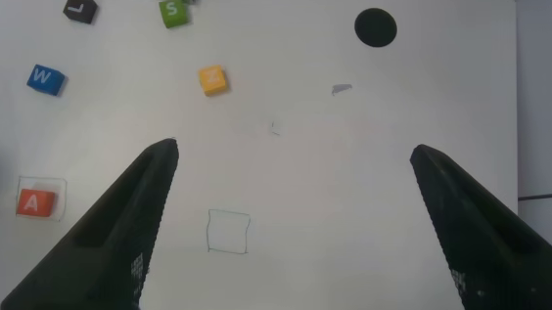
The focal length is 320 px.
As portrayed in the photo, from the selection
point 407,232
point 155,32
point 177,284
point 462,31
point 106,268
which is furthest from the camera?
point 462,31

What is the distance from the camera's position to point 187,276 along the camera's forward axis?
1.197ft

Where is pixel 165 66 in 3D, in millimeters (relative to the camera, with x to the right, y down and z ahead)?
(-143, -114, 413)

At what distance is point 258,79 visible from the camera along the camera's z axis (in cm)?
41.8

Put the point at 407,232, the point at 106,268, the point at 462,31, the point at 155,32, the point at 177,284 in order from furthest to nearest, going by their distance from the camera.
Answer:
the point at 462,31
the point at 155,32
the point at 407,232
the point at 177,284
the point at 106,268

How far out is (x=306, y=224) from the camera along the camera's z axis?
1.266 ft

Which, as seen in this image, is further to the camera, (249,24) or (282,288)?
(249,24)

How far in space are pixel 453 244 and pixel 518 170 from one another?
0.437 m

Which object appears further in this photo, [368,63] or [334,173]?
[368,63]

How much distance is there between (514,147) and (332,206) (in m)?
0.257

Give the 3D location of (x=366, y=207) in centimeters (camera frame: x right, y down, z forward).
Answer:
(11.2, 6.6, 39.5)

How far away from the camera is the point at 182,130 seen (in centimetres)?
39.8

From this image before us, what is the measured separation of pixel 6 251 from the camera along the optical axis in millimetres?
356

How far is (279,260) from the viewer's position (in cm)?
37.5

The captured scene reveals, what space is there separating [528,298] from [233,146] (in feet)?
1.154

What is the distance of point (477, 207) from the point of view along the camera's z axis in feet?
0.281

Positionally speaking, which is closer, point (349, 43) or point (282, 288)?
point (282, 288)

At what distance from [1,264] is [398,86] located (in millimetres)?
534

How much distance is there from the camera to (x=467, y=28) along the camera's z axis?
452 millimetres

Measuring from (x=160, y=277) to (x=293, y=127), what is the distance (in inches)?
9.51

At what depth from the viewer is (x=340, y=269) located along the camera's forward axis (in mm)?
378

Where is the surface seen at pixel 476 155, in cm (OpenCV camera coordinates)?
(26.1, 0.1, 41.6)

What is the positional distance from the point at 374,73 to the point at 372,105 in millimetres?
44
